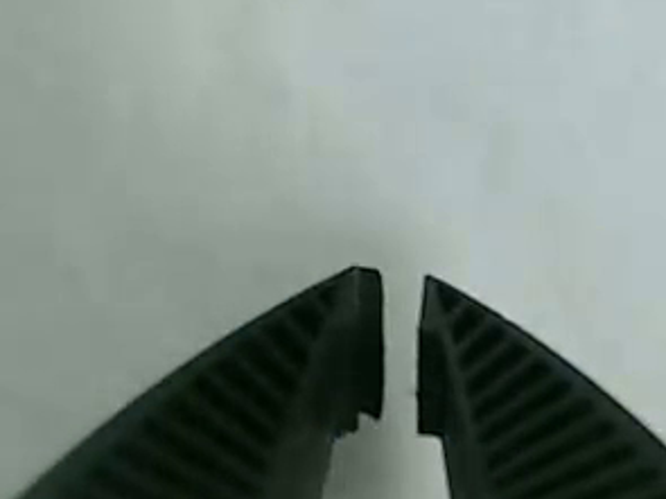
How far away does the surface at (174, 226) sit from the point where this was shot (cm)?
About 14.4cm
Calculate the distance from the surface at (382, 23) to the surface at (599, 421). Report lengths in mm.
About 66mm
